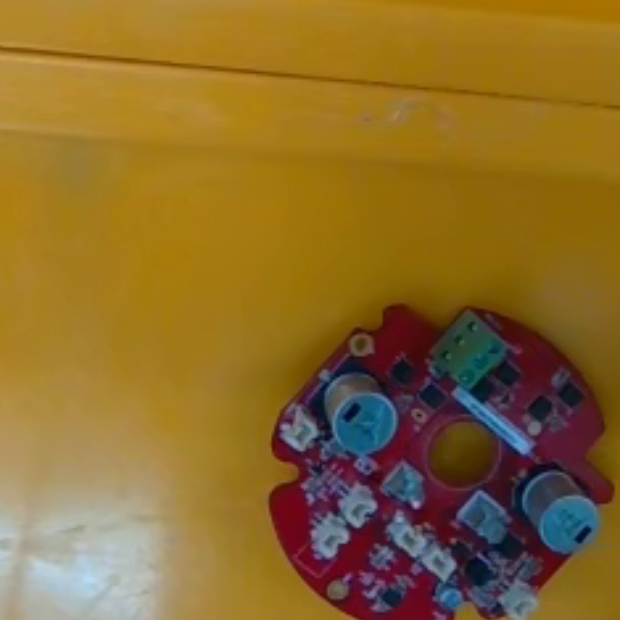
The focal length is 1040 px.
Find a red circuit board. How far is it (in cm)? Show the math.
Pixel: (383, 536)
Opposite edges: (333, 605), (540, 339)
Size in the image = √((540 − 333)² + (605 − 339)²) = 337 px
True size ≈ 9.1 cm
Distance from the camera = focal length × true size / size in the image = 1040 × 9.1 / 337 = 28.1 cm
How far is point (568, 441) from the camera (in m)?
0.279
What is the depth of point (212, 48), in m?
0.187
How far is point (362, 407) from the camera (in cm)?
25.2
